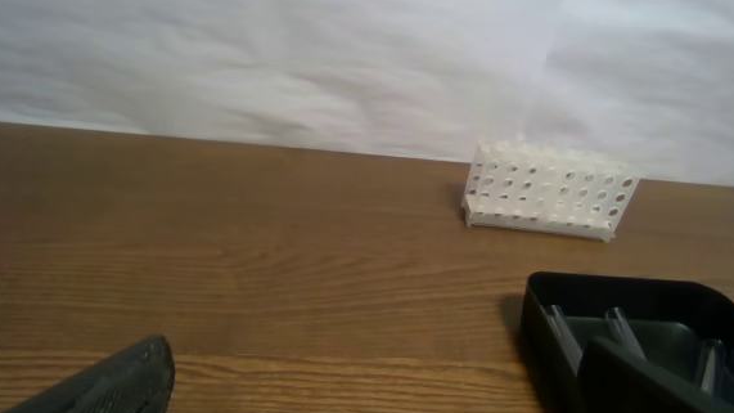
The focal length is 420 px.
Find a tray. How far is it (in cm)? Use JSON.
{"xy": [639, 336], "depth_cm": 36.4}
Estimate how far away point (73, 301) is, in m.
0.322
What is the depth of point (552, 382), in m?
0.299
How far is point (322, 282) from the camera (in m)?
0.376
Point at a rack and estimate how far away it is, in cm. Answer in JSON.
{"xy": [549, 189], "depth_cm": 47.6}
